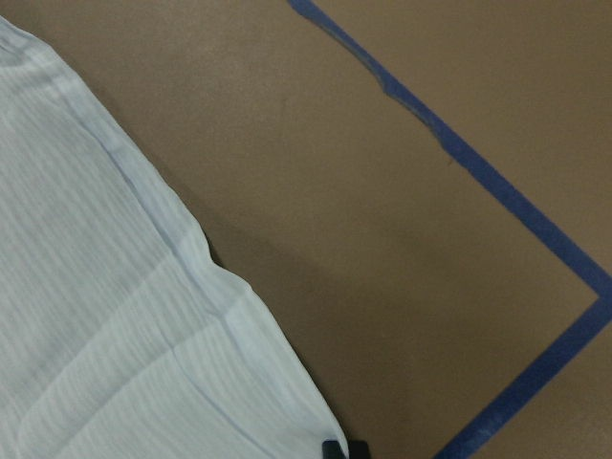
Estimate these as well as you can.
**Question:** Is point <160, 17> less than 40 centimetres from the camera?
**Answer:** Yes.

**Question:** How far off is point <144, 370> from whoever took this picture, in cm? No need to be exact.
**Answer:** Roughly 20 centimetres.

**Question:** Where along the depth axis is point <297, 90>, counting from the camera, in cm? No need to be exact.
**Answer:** Roughly 23 centimetres.

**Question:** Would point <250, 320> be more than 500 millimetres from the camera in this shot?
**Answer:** No.

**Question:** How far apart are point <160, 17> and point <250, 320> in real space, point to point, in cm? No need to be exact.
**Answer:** Roughly 17 centimetres.

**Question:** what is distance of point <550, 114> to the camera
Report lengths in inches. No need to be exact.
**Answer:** Roughly 8 inches.

